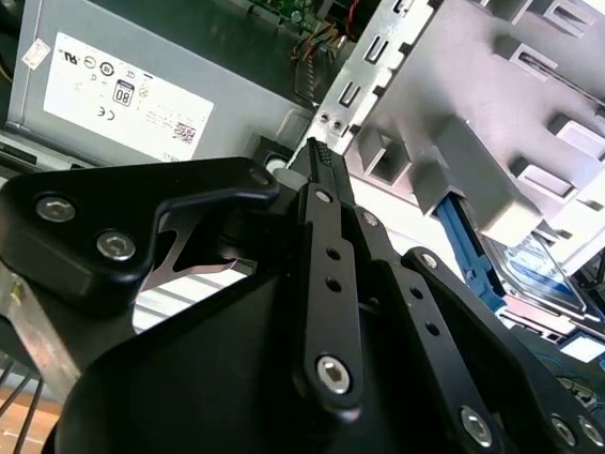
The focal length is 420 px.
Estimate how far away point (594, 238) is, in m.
0.43
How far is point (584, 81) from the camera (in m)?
0.34
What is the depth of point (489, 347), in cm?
9.3
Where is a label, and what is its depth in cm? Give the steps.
Location: (98, 92)
Edges: (50, 70), (201, 135)
Size in pixels = sqrt((201 - 50)^2 + (135 - 70)^2) = 164 px
Actual size: about 7.8 cm
Depth = focal length * actual size / size in pixels = 420 * 7.8 / 164 = 20.0 cm
